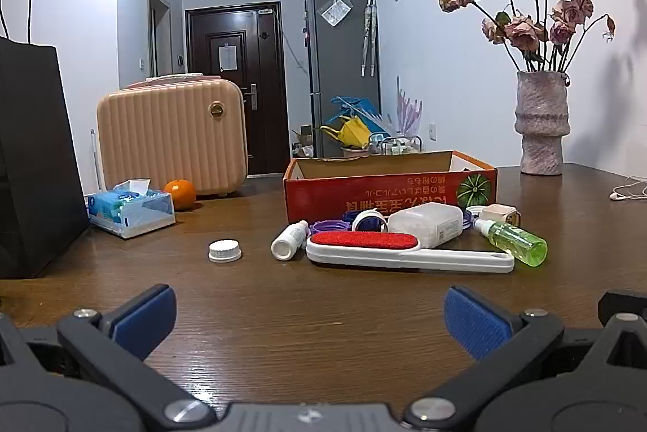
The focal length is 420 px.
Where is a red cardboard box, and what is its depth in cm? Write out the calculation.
Position in the image: (390, 188)
Endpoints: (283, 191), (497, 180)
Size in the image = sqrt((497 - 283)**2 + (191 - 180)**2) = 214 px
Physical size ~ 32.4 cm
Depth = focal length * physical size / size in the image = 420 * 32.4 / 214 = 63.6 cm
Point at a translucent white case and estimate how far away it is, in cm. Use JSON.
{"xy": [427, 223], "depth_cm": 48.3}
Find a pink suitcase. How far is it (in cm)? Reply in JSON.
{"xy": [173, 140], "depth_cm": 79.4}
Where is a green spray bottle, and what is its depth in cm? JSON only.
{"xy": [514, 239], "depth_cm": 43.4}
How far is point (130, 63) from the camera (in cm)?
297.0
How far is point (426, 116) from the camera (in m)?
2.307
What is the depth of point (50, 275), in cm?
45.5
